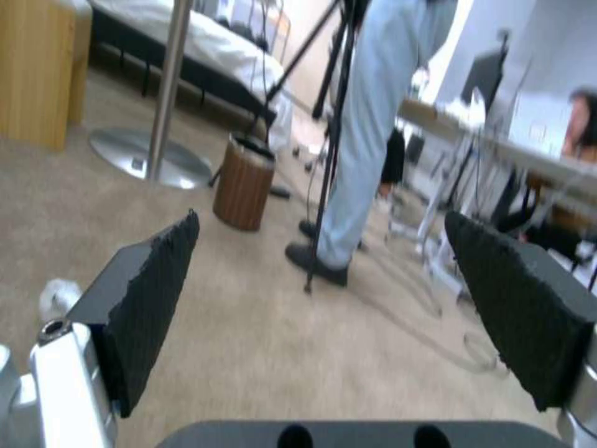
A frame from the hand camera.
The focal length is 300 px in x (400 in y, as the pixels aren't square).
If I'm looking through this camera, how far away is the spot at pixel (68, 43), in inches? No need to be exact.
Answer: 40 in
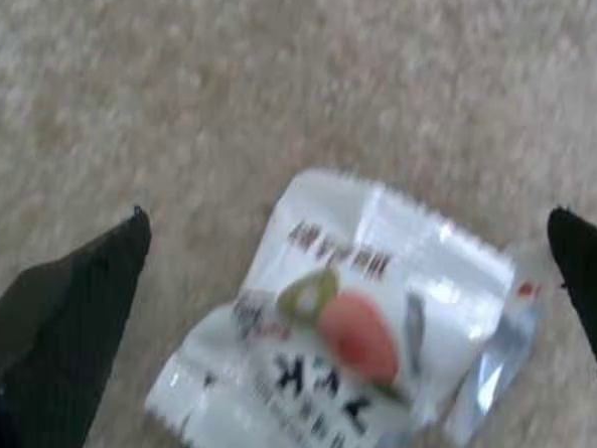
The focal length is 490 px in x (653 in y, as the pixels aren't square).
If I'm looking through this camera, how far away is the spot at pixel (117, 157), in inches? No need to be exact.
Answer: 5 in
